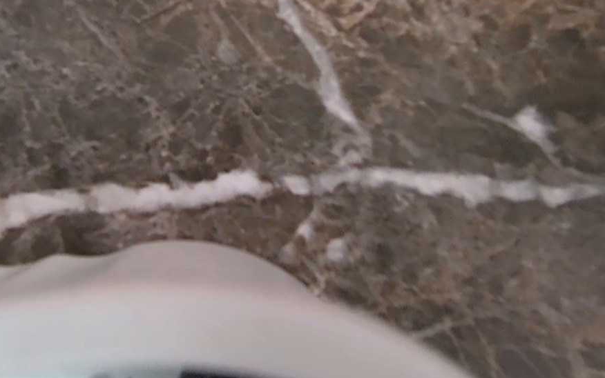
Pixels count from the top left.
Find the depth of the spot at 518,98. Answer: 4.5 in
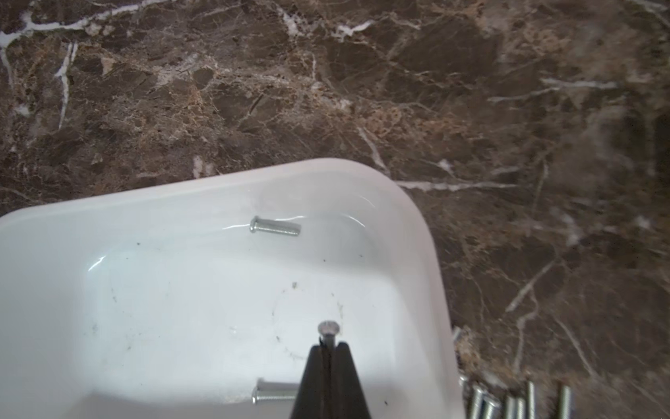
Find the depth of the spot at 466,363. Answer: 6.9 in
